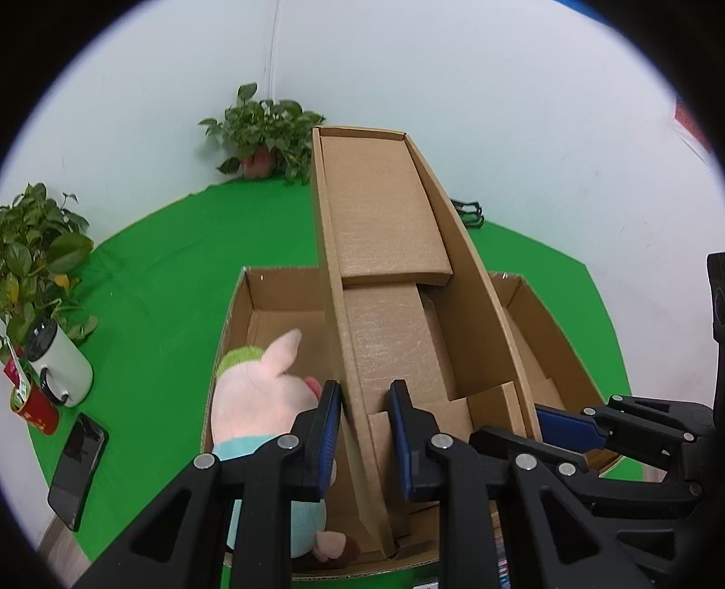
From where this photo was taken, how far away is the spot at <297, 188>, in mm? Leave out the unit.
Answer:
1001
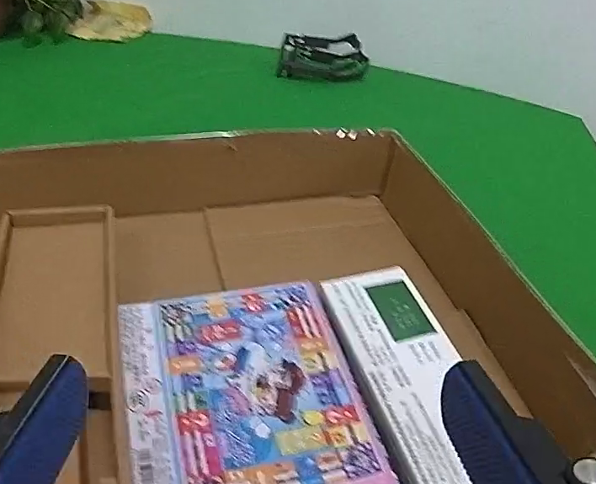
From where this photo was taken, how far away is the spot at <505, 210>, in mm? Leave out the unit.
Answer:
619
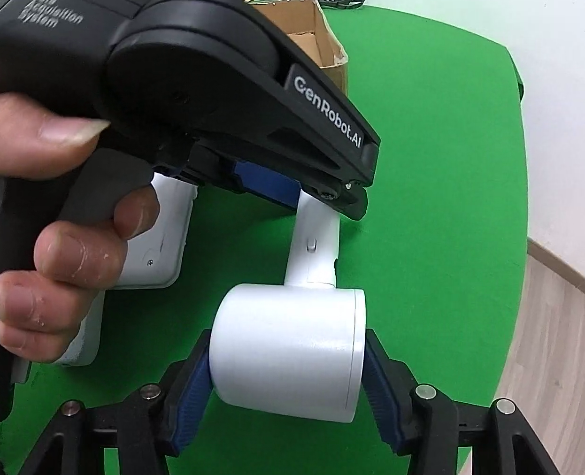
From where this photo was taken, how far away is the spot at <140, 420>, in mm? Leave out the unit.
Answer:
59
